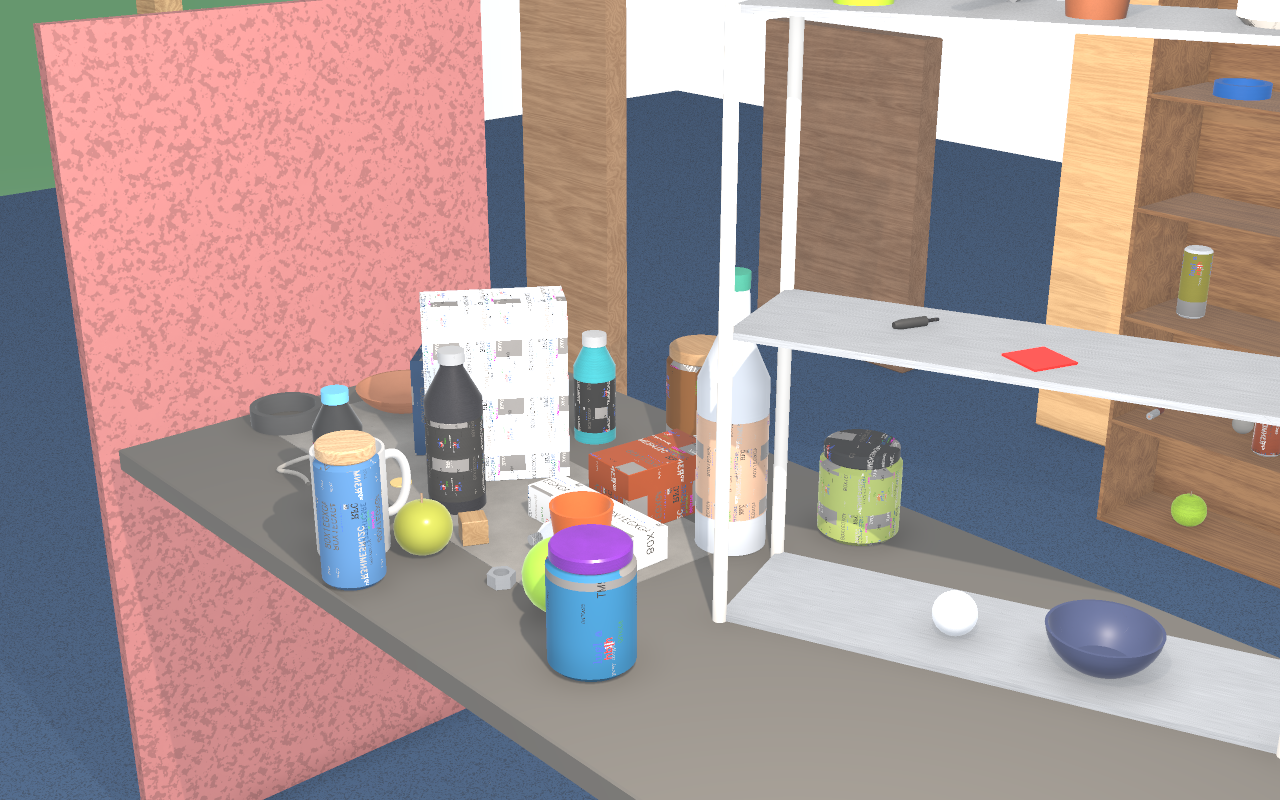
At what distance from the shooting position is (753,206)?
556.5 cm

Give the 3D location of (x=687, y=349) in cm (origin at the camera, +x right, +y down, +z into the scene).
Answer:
(5.7, -6.1, 183.7)

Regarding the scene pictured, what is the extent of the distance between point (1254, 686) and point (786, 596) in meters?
0.44

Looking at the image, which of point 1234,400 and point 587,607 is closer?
point 1234,400

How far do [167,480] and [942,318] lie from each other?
36.71 inches

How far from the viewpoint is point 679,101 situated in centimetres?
756.1

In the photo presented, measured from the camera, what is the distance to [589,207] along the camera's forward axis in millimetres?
3134

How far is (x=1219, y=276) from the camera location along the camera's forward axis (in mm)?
2994

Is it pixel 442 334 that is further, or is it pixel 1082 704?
pixel 442 334

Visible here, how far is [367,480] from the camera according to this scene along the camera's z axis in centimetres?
150.5

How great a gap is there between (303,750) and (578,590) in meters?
1.07

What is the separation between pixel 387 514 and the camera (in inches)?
63.72

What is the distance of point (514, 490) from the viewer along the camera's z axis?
176.9cm

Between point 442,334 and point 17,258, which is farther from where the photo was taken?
point 17,258

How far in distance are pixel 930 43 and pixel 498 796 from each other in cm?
218.3

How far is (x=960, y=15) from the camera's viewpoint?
121.0cm

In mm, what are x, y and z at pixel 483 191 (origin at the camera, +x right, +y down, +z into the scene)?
(-225, -300, 2202)
